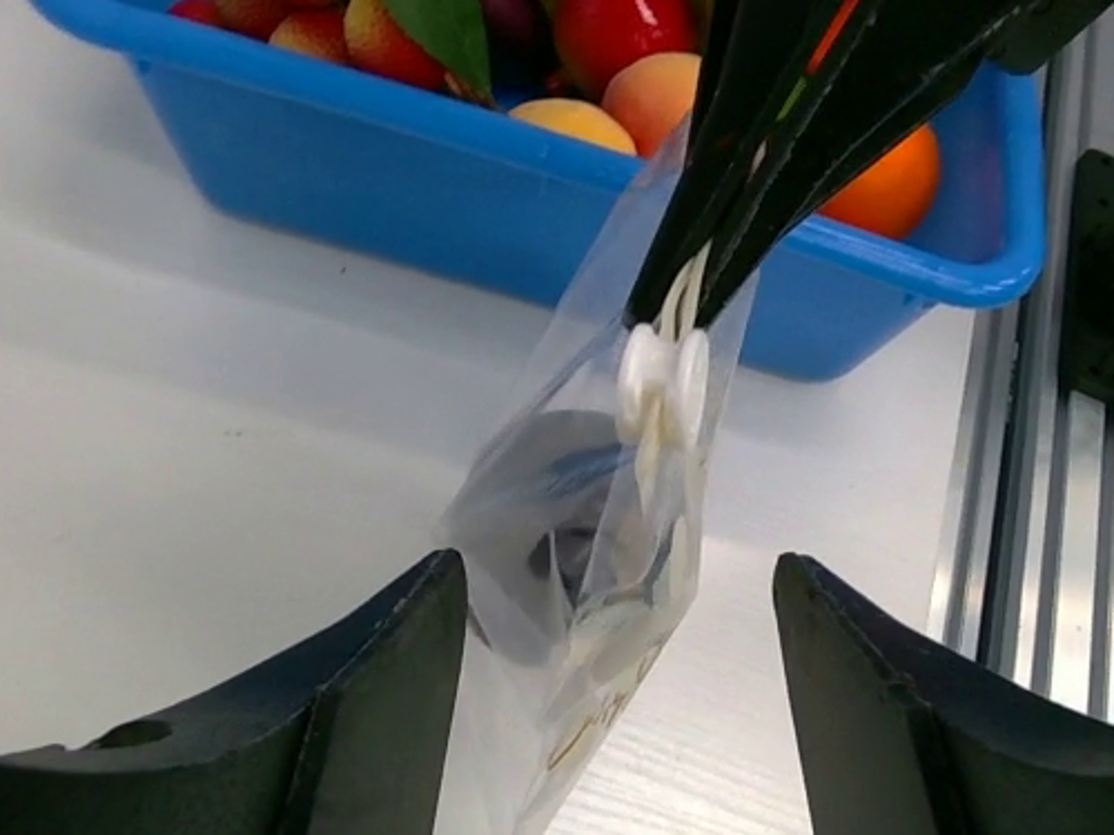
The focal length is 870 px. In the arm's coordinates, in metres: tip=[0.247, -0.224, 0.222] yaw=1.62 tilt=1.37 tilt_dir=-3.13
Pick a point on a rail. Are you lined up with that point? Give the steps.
Rail: pixel (1059, 482)
Spot straight below the gripper: (511, 778)
Offset right in the picture ≈ 0.275 m
Offset up in the picture ≈ 0.161 m
Picture right, in the arm's axes = (cos(yaw), sin(yaw)) = (cos(1.62), sin(1.62)) = (-0.049, 0.999)
Picture up, in the arm's axes = (-sin(yaw), cos(yaw)) = (-0.999, -0.049)
Move = offset right * picture right + offset up * picture up = 0.275 * (-0.049, 0.999) + 0.161 * (-0.999, -0.049) = (-0.174, 0.267) m
Target = tip + move = (0.247, -0.224) + (-0.174, 0.267) = (0.073, 0.043) m
Length of the move = sqrt((-0.174)^2 + 0.267^2) = 0.319 m
Lined up (within 0.02 m)? 0.319 >= 0.02, so no
